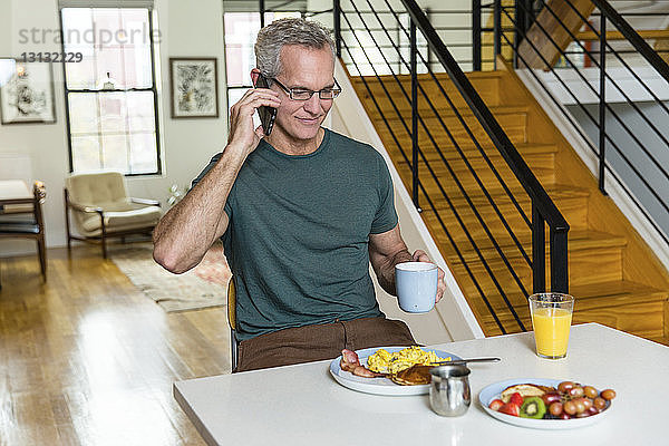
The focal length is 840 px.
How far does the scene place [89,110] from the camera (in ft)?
30.0

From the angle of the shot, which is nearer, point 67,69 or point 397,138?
point 397,138

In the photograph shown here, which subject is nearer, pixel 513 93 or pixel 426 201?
pixel 426 201

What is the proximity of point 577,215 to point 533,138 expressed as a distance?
0.58 meters

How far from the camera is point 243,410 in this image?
1343 millimetres

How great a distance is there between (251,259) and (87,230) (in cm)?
675

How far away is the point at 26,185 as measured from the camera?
8500 mm

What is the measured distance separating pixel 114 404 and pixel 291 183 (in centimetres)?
210

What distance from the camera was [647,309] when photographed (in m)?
3.22

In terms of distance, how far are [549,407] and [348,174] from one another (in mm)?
1056

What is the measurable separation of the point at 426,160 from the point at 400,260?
4.32 ft

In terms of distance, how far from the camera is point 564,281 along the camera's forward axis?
2.37 m

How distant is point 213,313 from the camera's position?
5648mm

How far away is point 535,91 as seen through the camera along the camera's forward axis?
417 centimetres

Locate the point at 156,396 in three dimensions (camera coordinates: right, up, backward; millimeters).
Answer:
(-825, -804, -3879)

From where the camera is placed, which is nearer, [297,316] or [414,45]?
[297,316]

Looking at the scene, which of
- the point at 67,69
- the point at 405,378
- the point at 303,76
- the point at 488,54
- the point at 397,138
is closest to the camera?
the point at 405,378

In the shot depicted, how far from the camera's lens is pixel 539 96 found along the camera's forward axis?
13.6 ft

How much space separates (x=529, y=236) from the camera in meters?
3.53

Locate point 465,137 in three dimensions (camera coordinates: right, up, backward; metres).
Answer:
(0.62, 0.41, -3.98)

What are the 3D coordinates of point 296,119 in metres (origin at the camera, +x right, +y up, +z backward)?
(-0.09, 0.25, -2.06)

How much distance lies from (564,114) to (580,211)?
554 mm

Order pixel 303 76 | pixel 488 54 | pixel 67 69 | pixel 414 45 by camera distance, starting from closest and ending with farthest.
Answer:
1. pixel 303 76
2. pixel 414 45
3. pixel 488 54
4. pixel 67 69
